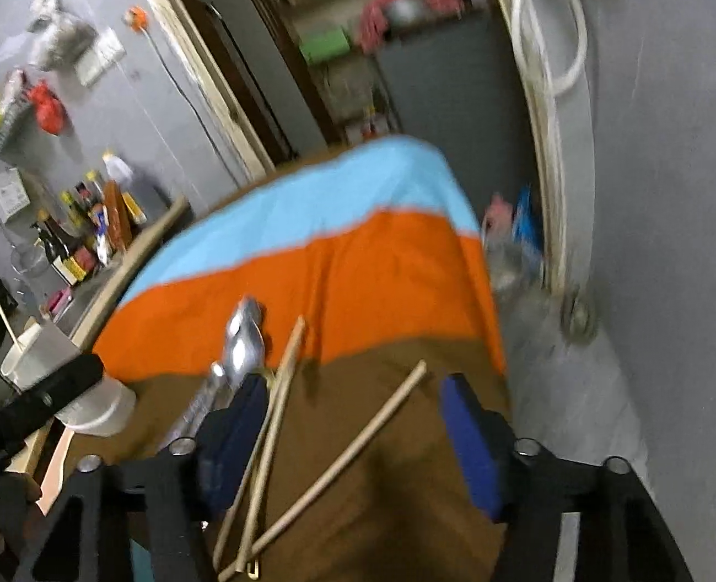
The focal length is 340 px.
Along the camera's viewing axis, the surface at (x=491, y=561) is 4.7 inches out.
Ranking the surface at (x=459, y=13) and the spoons near (x=242, y=341) by depth, the farther comes out as the surface at (x=459, y=13).
The z-distance from the camera to the surface at (x=154, y=316) is 14.9 inches.
The distance between the lens and the holder near (x=103, y=407) is 9.9 inches.
Along the camera's viewing axis, the surface at (x=311, y=256) is 13.2 inches out.
By my estimate, the surface at (x=337, y=217) is 14.2 inches from the camera.
From the lens, the surface at (x=587, y=477) is about 2.5 inches away.
Along the camera's viewing axis, the surface at (x=469, y=510) is 5.4 inches out.
